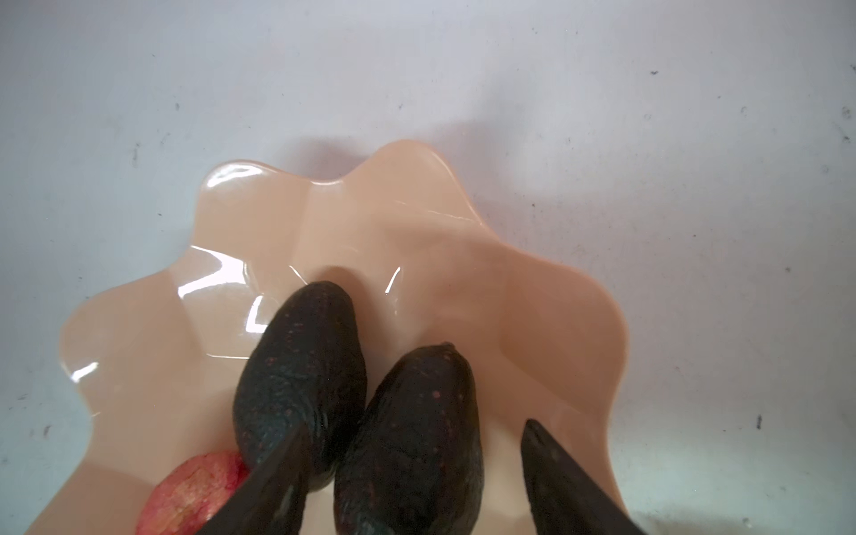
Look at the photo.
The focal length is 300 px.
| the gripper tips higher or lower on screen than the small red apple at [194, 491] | higher |
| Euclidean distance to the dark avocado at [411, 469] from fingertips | 26 mm |
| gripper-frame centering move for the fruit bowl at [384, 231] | 13 mm to the left, 31 mm up |
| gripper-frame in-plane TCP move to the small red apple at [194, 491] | 93 mm to the left, 52 mm down |
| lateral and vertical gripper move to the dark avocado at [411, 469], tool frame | 1 mm to the right, 26 mm down |
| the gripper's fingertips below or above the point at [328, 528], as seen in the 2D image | above |
